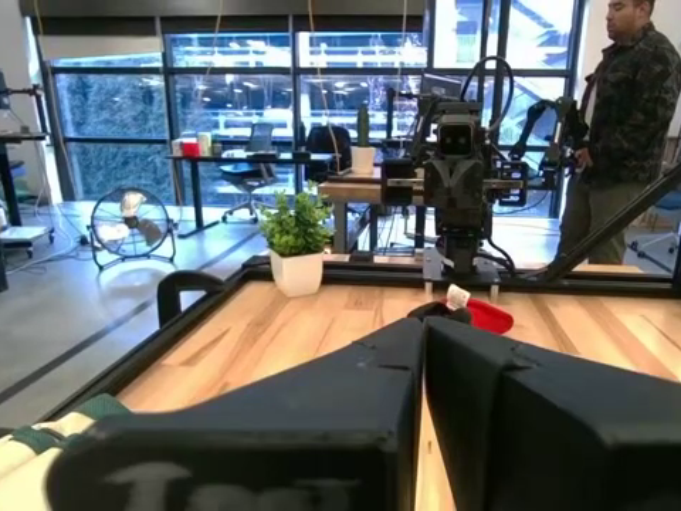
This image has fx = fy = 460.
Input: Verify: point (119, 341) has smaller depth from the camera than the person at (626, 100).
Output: no
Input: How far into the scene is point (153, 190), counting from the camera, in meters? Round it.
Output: Somewhere near 4.91 m.
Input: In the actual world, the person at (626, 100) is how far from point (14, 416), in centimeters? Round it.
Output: About 268 cm, straight-line.
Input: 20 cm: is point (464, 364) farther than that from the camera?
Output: no
